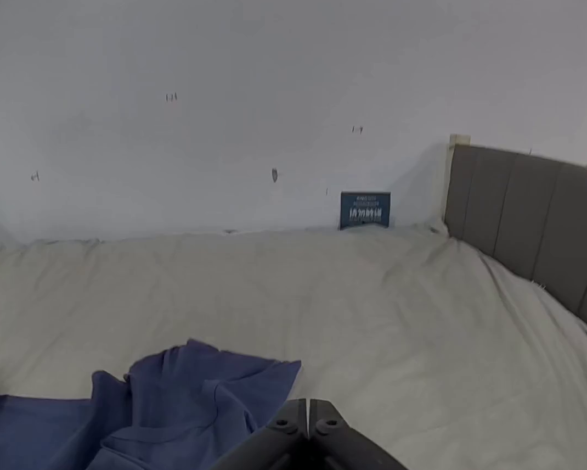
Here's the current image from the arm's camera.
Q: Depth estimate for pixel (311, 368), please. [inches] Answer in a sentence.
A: From where the picture was taken, pixel (311, 368) is about 16in away.
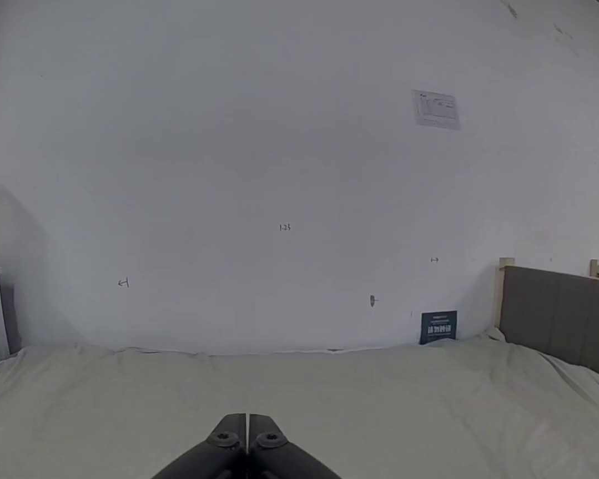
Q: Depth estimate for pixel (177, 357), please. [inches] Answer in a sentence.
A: From where the picture was taken, pixel (177, 357) is about 38in away.
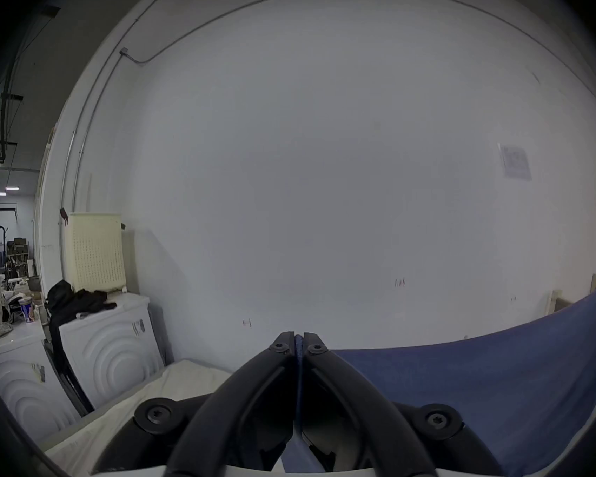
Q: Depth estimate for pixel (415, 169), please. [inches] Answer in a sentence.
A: From where the picture was taken, pixel (415, 169) is about 25in away.
